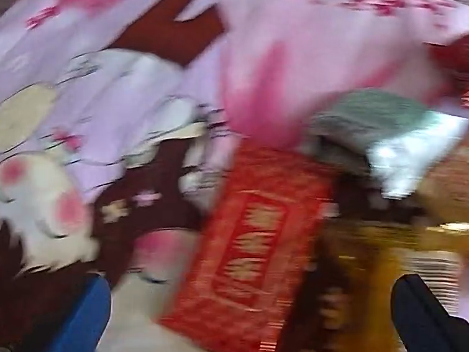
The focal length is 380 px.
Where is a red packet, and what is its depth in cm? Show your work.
Position in the image: (250, 251)
Edges: (203, 232), (304, 277)
Size in the image = sqrt((304 - 203)**2 + (277 - 232)**2) = 111 px
True size ~ 5.5 cm
Distance from the camera = focal length * true size / size in the image = 380 * 5.5 / 111 = 18.8 cm
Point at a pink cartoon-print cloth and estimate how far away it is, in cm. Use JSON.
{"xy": [32, 133], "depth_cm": 23.1}
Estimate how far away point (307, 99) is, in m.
0.23
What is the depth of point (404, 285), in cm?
10.0
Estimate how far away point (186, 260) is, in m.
0.19
